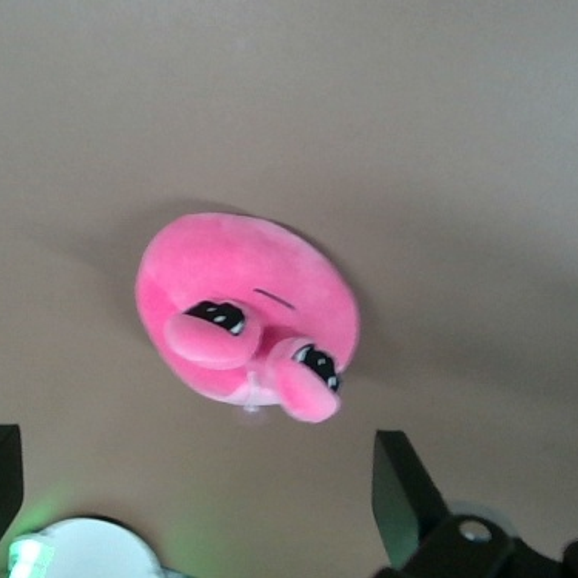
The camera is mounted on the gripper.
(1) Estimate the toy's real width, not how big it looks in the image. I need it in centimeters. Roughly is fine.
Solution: around 19 cm
